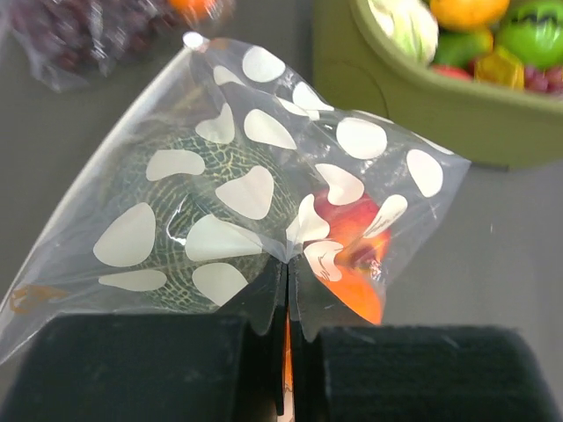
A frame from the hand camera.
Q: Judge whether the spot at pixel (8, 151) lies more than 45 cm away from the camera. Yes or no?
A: no
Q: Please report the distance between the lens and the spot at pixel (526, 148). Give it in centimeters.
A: around 37.7 cm
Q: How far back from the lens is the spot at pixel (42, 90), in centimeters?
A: around 33.9 cm
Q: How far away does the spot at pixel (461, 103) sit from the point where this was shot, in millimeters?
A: around 284 mm
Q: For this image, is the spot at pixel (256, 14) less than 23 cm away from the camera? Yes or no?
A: no
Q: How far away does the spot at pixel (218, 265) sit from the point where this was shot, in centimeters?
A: around 16.0 cm
